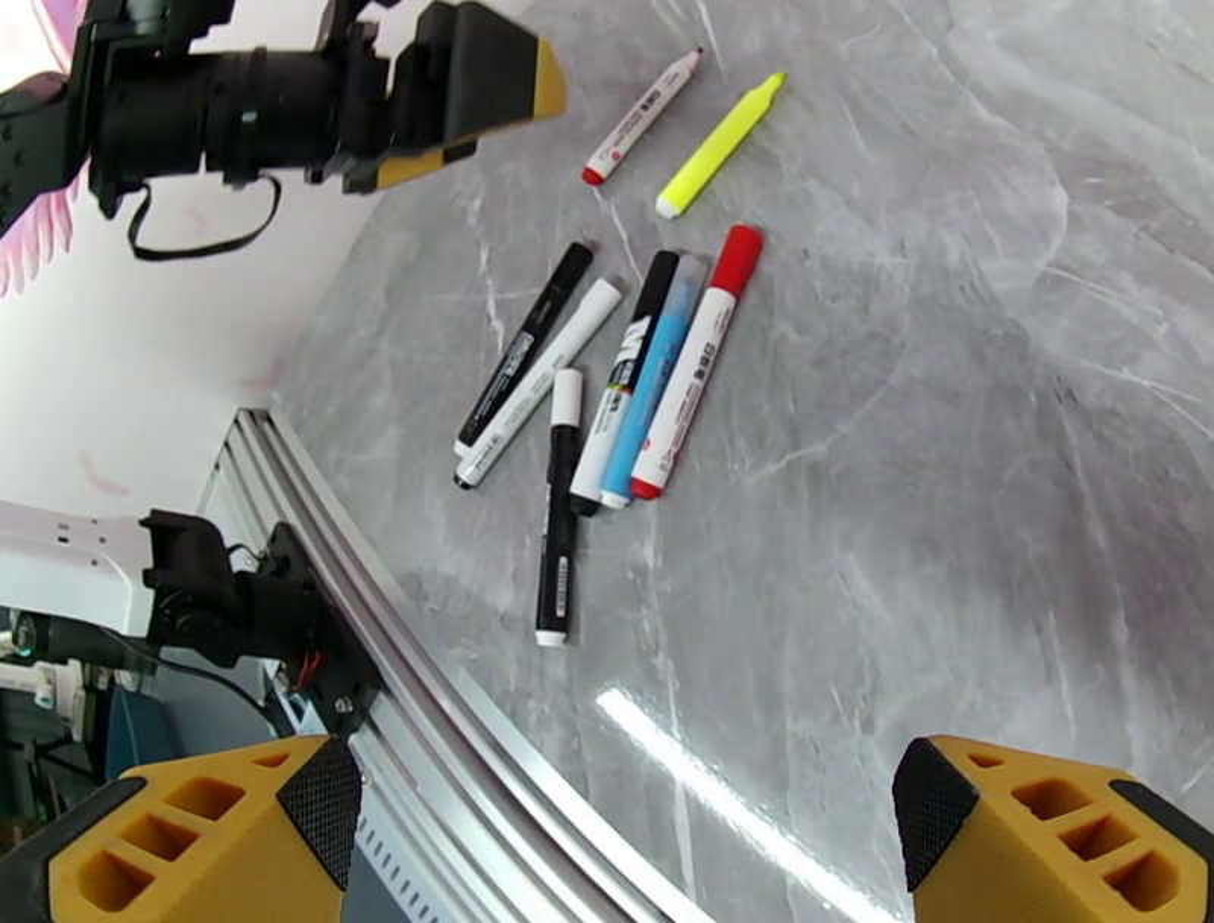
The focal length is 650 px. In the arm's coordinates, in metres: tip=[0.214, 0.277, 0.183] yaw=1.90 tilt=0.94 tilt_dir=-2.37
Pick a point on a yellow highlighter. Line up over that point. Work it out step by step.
Yellow highlighter: at (751, 107)
Where the gripper would land: (855, 712)
Offset right in the image ≈ -0.005 m
Offset up in the image ≈ 0.325 m
Image right, in the arm's axes = (cos(yaw), sin(yaw)) = (cos(1.90), sin(1.90)) = (-0.323, 0.946)
Image up, in the arm's axes = (-sin(yaw), cos(yaw)) = (-0.946, -0.323)
Move = offset right * image right + offset up * image up = -0.005 * (-0.323, 0.946) + 0.325 * (-0.946, -0.323) = (-0.306, -0.110) m
Goal = tip + move = (0.214, 0.277) + (-0.306, -0.110) = (-0.092, 0.167) m
Length of the move = sqrt((-0.306)^2 + (-0.110)^2) = 0.325 m
Lined up to begin with (within 0.02 m)? 0.325 >= 0.02, so no
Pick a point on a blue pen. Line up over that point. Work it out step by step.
Blue pen: at (689, 277)
Where the gripper would land: (855, 712)
Offset right in the image ≈ -0.058 m
Offset up in the image ≈ 0.215 m
Image right, in the arm's axes = (cos(yaw), sin(yaw)) = (cos(1.90), sin(1.90)) = (-0.323, 0.946)
Image up, in the arm's axes = (-sin(yaw), cos(yaw)) = (-0.946, -0.323)
Move = offset right * image right + offset up * image up = -0.058 * (-0.323, 0.946) + 0.215 * (-0.946, -0.323) = (-0.185, -0.124) m
Goal = tip + move = (0.214, 0.277) + (-0.185, -0.124) = (0.029, 0.153) m
Length of the move = sqrt((-0.185)^2 + (-0.124)^2) = 0.223 m
Lined up to begin with (within 0.02 m)? 0.223 >= 0.02, so no
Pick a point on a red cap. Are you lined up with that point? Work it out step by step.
Red cap: at (744, 245)
Where the gripper would land: (855, 712)
Offset right in the image ≈ -0.025 m
Offset up in the image ≈ 0.222 m
Image right, in the arm's axes = (cos(yaw), sin(yaw)) = (cos(1.90), sin(1.90)) = (-0.323, 0.946)
Image up, in the arm's axes = (-sin(yaw), cos(yaw)) = (-0.946, -0.323)
Move = offset right * image right + offset up * image up = -0.025 * (-0.323, 0.946) + 0.222 * (-0.946, -0.323) = (-0.202, -0.095) m
Goal = tip + move = (0.214, 0.277) + (-0.202, -0.095) = (0.012, 0.182) m
Length of the move = sqrt((-0.202)^2 + (-0.095)^2) = 0.223 m
Lined up (within 0.02 m)? 0.223 >= 0.02, so no
